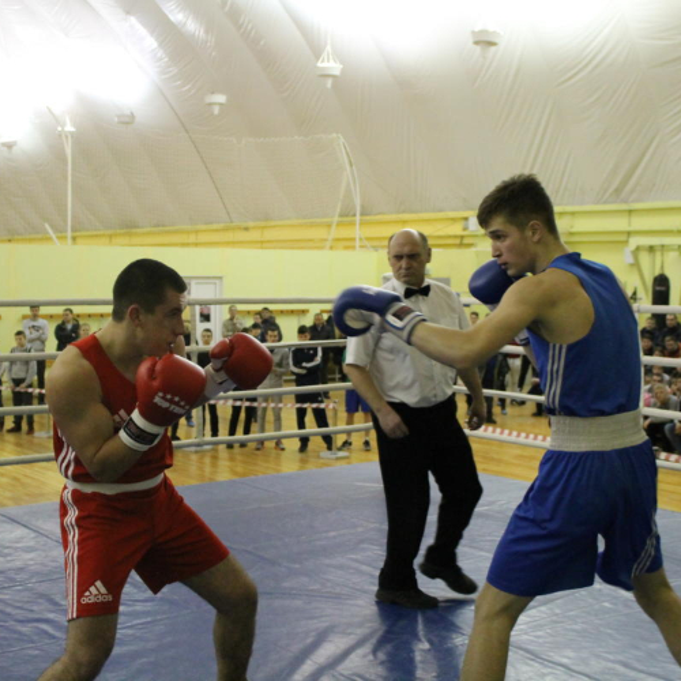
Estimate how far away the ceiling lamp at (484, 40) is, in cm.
1122.7
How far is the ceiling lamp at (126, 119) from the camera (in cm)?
1573.4
